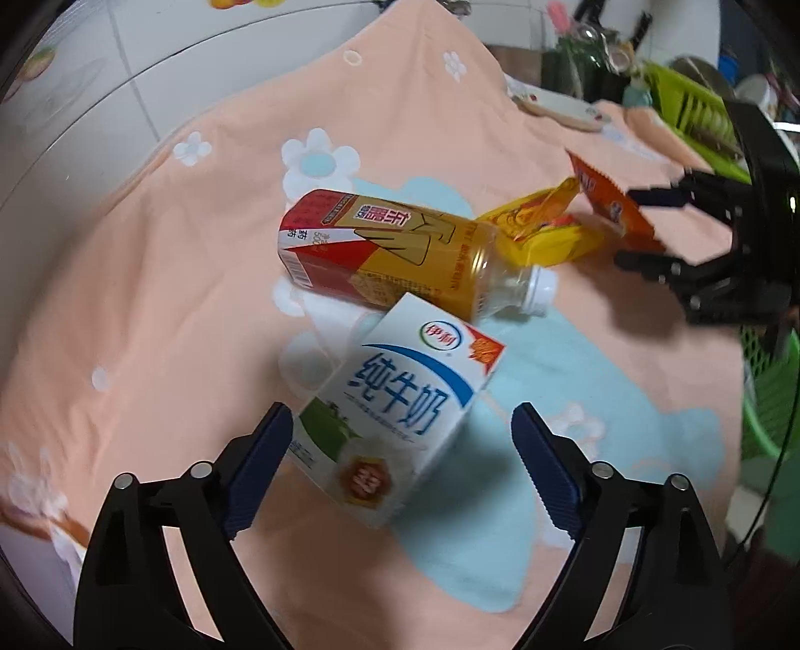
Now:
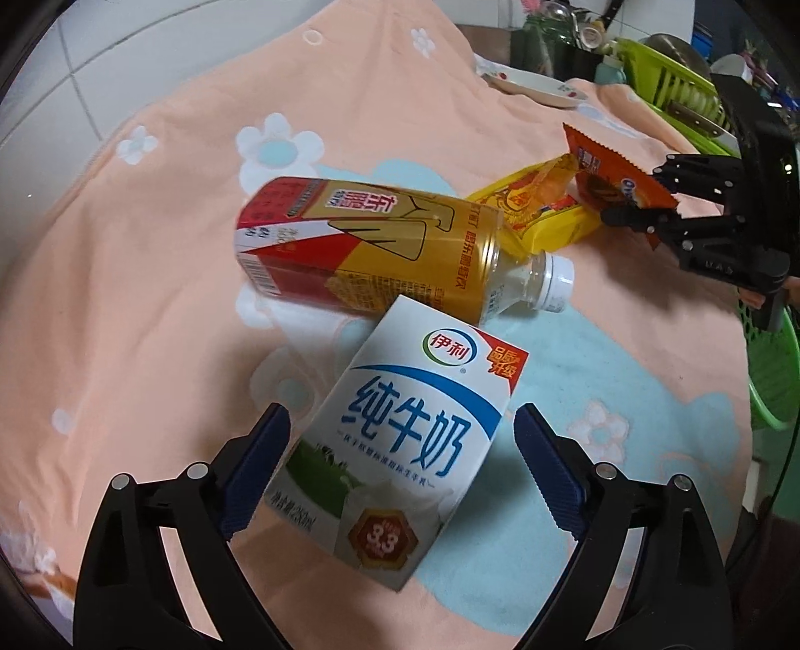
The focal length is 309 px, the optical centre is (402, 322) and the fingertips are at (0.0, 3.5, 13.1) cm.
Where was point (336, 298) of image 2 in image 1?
[357, 293]
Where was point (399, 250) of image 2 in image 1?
[407, 256]
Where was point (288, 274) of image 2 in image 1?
[319, 270]
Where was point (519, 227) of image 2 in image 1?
[520, 240]
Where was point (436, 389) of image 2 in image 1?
[425, 367]
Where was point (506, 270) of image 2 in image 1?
[493, 277]
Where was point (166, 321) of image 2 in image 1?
[208, 302]
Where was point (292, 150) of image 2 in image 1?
[331, 163]
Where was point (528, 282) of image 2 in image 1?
[518, 289]
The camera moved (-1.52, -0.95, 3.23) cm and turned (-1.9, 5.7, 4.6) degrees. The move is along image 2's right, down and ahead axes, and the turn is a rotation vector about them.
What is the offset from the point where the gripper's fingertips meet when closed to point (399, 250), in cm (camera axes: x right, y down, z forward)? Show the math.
Same point in image 1: (407, 256)
Lens distortion: small
Without the rotation = (407, 256) rotated by (1.9, -5.7, -4.6) degrees = (370, 246)
Shift in x = 370 - 399 = -29 px
Pixels from centre = 370 - 402 = -32 px
Depth = (focal length × move right - pixels from centre × move ahead) / shift = (309 × (-1.52) - (-32) × 3.23) / (-29) = (-469.68 - (-103.36)) / (-29) = -366.32 / (-29) = 12.6 cm
Right of the camera = (x - centre x) × depth / focal length = (399 - 402) × 12.6 / 309 = -0.1 cm
Down from the camera = (y - centre y) × depth / focal length = (250 - 322) × 12.6 / 309 = -2.9 cm
From the fingertips = (right, down, depth) - fingertips = (-0.1, -2.9, 12.6) - (0.0, 3.5, 13.1) = (-0.1, -6.4, -0.5) cm
Would the fingertips close on that exact spot? no
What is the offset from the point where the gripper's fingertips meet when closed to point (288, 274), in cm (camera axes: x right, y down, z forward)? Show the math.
Same point in image 1: (319, 270)
Lens distortion: small
Without the rotation = (319, 270) rotated by (1.9, -5.7, -4.6) degrees = (280, 266)
Shift in x = 280 - 288 = -8 px, too small to triangulate
Depth by eye ≈ 15.5 cm
Right of the camera ≈ -6.1 cm
Down from the camera ≈ -2.5 cm
From the fingertips = (right, down, depth) - fingertips = (-6.1, -2.5, 15.5) - (0.0, 3.5, 13.1) = (-6.1, -6.0, 2.4) cm
Would the fingertips close on that exact spot? no
